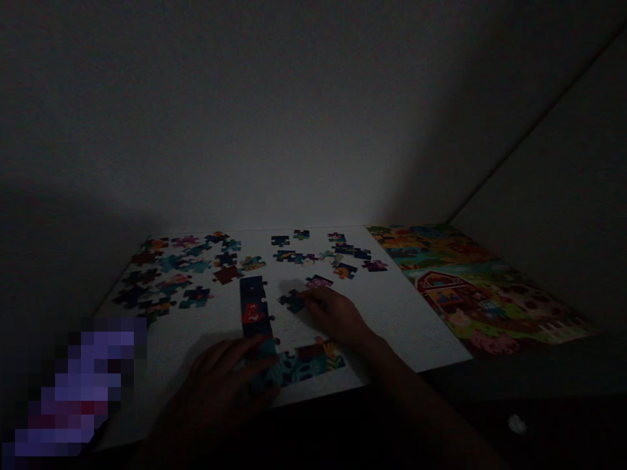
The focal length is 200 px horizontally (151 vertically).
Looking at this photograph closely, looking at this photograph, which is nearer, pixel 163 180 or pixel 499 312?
pixel 499 312

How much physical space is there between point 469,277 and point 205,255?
0.631 metres

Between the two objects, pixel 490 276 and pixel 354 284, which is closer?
pixel 354 284

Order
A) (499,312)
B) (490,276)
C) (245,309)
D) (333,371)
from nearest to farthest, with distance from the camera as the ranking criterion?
(333,371) < (245,309) < (499,312) < (490,276)

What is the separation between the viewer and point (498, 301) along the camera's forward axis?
43.3 cm

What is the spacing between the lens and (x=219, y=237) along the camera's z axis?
532 millimetres

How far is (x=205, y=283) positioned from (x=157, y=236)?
0.796 ft

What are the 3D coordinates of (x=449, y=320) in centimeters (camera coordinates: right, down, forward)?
(25.5, 21.3, 37.9)

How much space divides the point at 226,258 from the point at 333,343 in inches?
12.48

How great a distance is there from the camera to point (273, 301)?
1.241 feet

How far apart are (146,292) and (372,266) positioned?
46.9 centimetres

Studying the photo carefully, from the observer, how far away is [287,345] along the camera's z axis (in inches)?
12.31

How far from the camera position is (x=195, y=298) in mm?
373

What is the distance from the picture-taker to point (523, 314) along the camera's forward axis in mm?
412

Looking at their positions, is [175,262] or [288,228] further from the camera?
[288,228]

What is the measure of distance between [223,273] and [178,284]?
0.083m

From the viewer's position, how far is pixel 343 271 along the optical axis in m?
0.463

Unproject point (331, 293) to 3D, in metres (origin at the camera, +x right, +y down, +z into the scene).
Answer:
(0.030, 0.131, 0.339)

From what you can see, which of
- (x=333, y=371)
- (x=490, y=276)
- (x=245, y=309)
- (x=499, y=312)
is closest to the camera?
(x=333, y=371)

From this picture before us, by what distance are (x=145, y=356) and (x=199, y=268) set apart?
0.198 meters

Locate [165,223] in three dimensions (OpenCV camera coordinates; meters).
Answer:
(-0.378, -0.039, 0.522)

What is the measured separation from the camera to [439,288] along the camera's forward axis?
446 mm

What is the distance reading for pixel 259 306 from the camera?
36.7 centimetres
